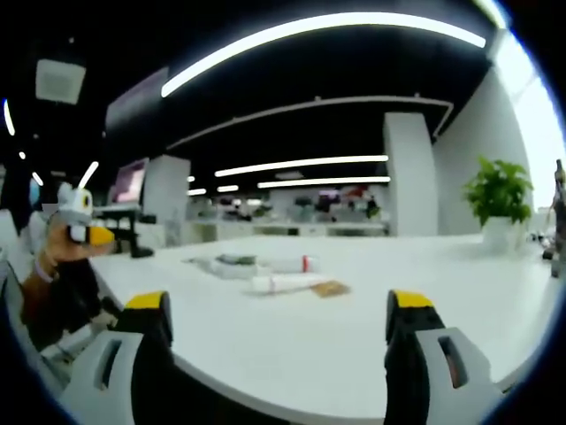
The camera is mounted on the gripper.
Measured from the camera, the point at <202, 131> is 3.42 metres away.
Between the point at <396, 158> and the point at <232, 246>, the one that lies farther from the camera is the point at <396, 158>.
The range from the camera to the point at <244, 116> is 3.04 metres.
In camera coordinates, the point at <377, 264> has a depth of 0.48 metres.
The depth of the point at <358, 343> is 0.16 metres.
